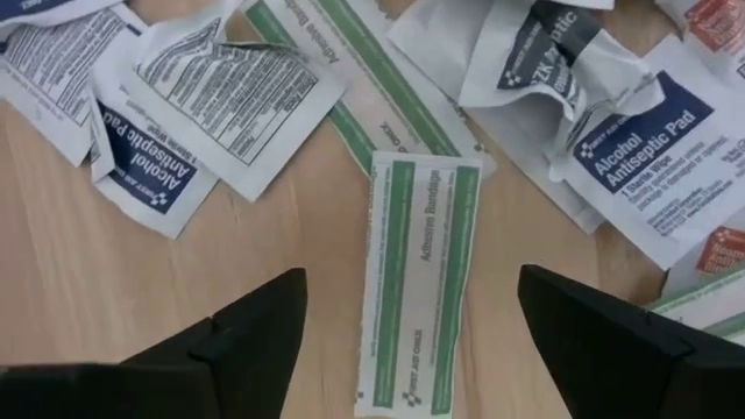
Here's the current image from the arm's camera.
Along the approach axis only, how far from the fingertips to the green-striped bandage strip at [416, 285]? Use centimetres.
0.7 centimeters

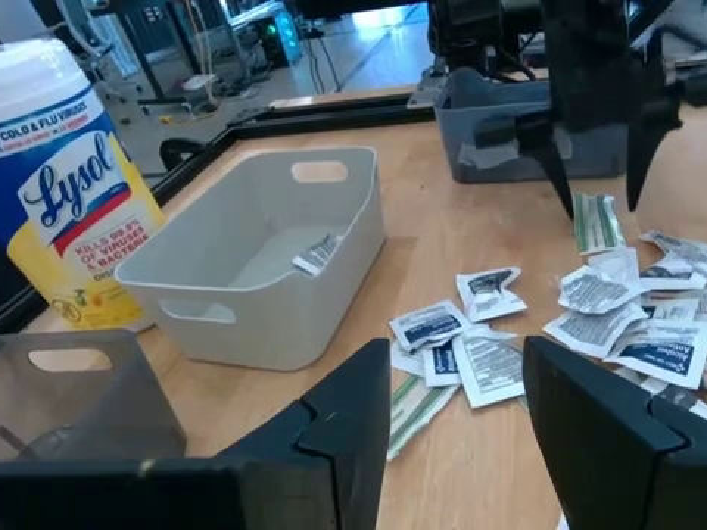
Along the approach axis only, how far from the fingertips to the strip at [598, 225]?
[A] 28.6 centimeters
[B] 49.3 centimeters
A

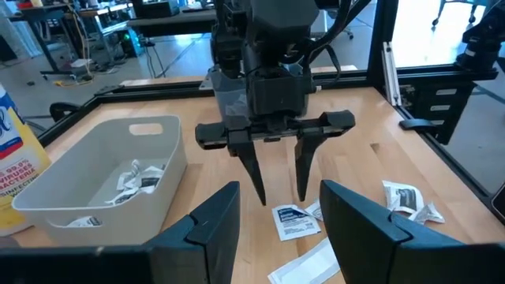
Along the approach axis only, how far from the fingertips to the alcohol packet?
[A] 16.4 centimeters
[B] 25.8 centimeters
A

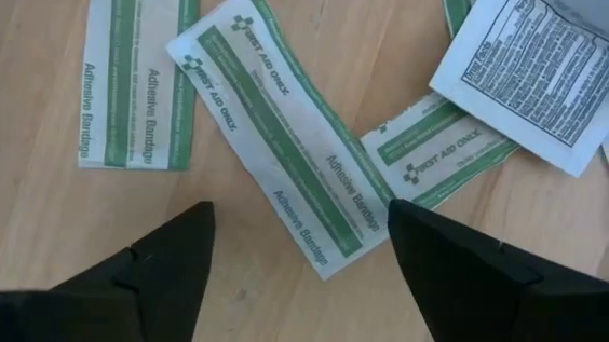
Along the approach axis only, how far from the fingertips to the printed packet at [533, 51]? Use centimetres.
1.4 centimeters

